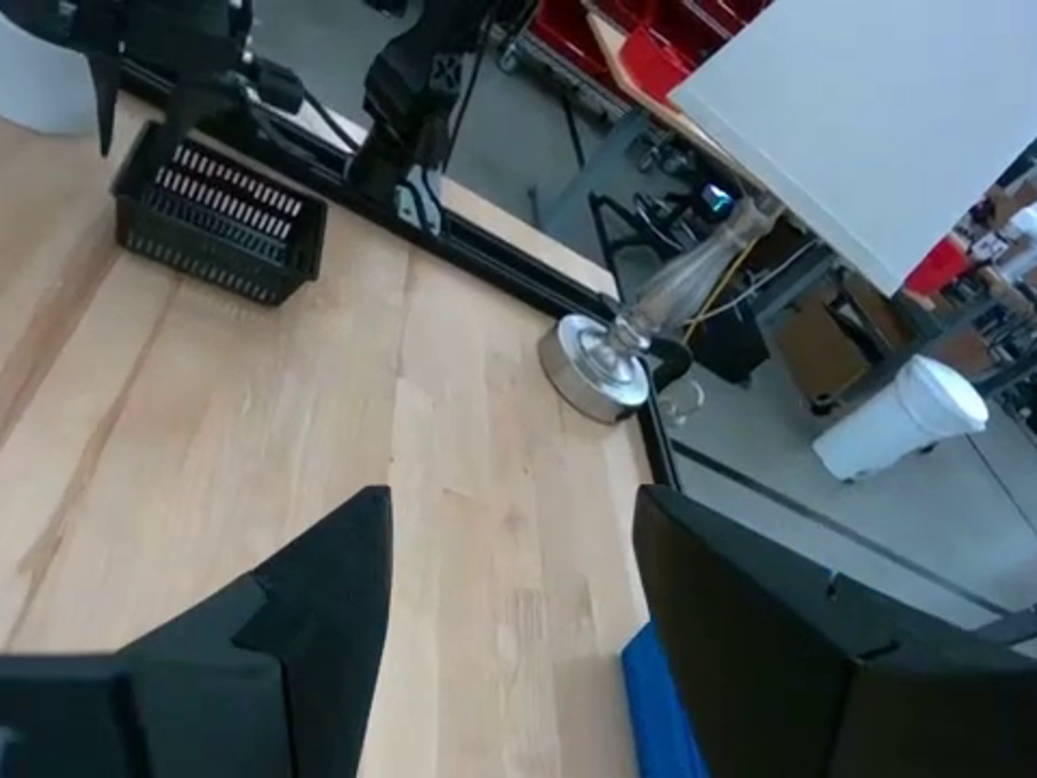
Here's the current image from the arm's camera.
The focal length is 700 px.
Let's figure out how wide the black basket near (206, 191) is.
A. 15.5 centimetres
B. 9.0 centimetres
A
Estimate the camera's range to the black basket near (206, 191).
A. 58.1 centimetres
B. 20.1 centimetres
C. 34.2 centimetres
A
